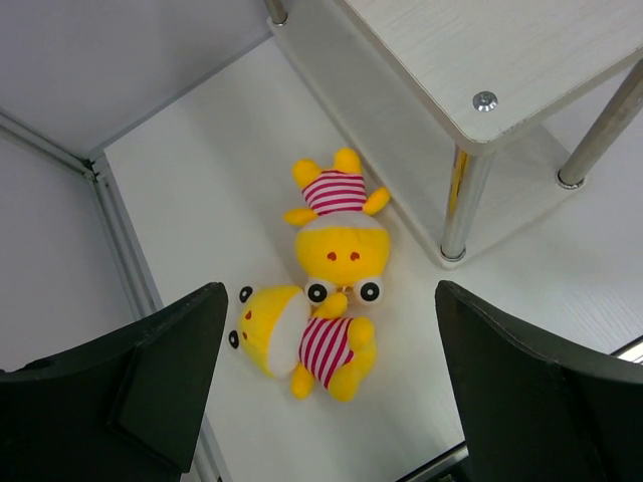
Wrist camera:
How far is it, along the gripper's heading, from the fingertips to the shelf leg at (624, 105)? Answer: 21 centimetres
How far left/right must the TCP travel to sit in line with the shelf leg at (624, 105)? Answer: Right: 24 centimetres
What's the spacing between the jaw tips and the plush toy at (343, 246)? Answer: 32 centimetres
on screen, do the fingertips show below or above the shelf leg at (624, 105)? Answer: Below
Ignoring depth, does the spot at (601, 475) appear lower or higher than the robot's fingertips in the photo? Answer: Lower
